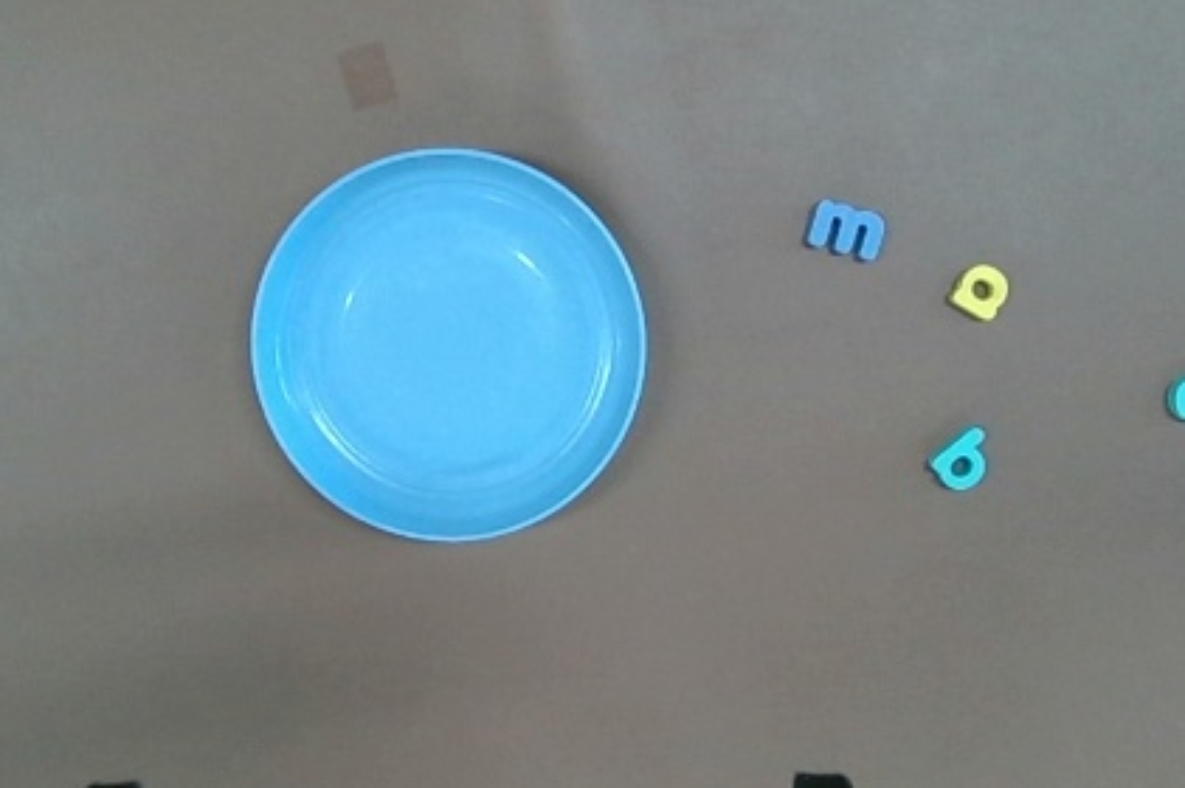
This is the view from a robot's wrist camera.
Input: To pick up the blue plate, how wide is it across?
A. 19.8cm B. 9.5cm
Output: A
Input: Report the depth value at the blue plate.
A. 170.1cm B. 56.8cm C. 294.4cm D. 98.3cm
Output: B
